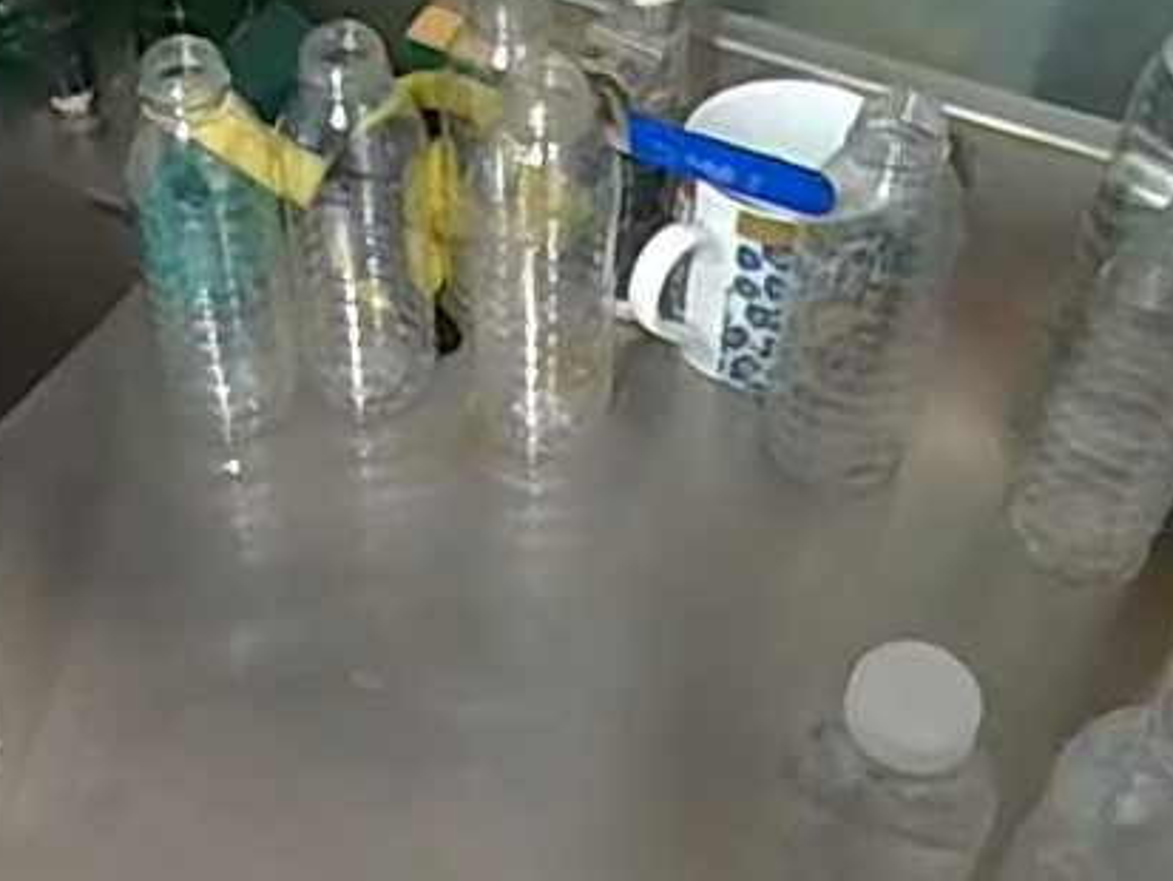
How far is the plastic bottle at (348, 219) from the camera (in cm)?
65.8
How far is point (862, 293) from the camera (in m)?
0.580
